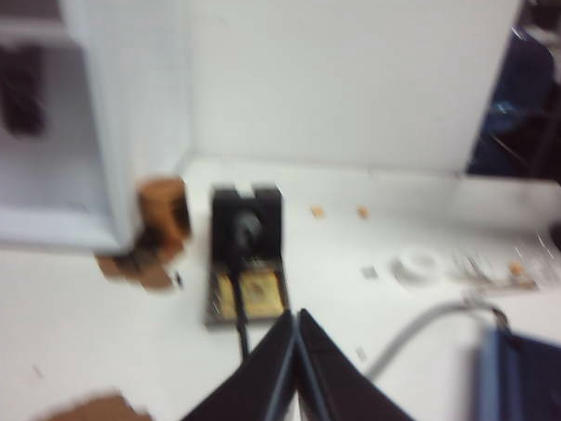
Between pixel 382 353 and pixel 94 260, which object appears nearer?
pixel 382 353

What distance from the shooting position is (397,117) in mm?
584

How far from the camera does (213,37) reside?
541mm

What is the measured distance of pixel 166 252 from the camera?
43.6cm

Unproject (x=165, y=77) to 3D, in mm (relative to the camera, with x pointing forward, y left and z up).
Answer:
(465, 126, 146)

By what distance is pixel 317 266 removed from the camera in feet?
1.393

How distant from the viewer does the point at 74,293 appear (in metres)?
0.378

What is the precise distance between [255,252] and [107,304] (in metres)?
0.136

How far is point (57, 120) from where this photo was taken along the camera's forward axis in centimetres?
38.1

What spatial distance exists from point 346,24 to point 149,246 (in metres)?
0.356

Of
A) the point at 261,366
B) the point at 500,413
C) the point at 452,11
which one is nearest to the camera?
the point at 261,366

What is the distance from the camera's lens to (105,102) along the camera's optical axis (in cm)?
33.8

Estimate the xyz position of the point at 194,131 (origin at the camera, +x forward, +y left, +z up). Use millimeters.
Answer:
(612, 124, 114)

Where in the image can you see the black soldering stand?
[246, 261]

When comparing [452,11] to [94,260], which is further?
[452,11]

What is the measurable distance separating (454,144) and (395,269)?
26.8 centimetres

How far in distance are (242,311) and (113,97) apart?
214 millimetres

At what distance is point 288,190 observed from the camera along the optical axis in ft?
1.834
